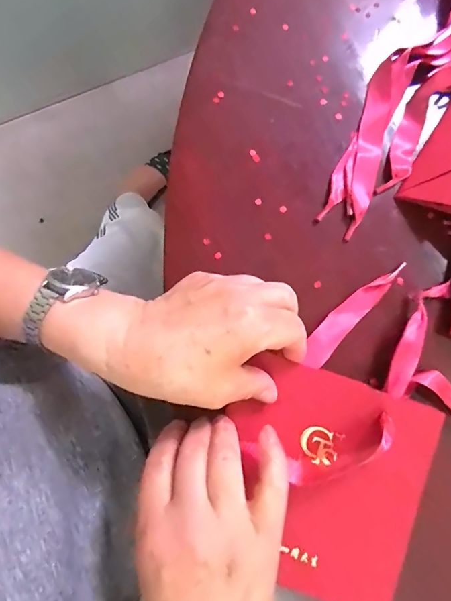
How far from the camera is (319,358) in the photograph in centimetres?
28.4

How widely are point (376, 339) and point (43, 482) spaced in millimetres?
242

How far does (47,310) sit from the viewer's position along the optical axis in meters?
0.225

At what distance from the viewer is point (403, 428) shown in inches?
10.66

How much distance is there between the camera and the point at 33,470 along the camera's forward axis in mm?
230

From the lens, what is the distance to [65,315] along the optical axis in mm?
227

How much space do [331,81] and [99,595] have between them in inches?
16.38

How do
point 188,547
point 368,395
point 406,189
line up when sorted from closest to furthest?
point 188,547, point 368,395, point 406,189

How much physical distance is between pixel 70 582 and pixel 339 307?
0.769ft

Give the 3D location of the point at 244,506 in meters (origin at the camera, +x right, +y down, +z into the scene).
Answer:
(0.011, 0.109, 0.222)

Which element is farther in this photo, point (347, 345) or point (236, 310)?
point (347, 345)

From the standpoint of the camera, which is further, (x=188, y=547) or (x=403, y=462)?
(x=403, y=462)

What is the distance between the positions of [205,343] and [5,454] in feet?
0.390

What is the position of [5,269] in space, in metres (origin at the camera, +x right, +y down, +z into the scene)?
(-0.141, -0.021, 0.247)

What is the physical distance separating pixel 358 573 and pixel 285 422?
0.103 m

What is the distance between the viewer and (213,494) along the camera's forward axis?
0.224 meters

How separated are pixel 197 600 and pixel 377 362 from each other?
0.189 metres

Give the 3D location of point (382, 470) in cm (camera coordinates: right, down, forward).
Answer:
(10.4, 11.0, 26.9)

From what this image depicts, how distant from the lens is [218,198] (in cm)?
30.2

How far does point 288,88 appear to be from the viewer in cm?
31.8

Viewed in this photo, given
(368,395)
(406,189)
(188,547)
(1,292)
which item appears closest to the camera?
(188,547)

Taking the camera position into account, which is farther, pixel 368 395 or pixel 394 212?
pixel 394 212

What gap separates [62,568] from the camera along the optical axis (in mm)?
225
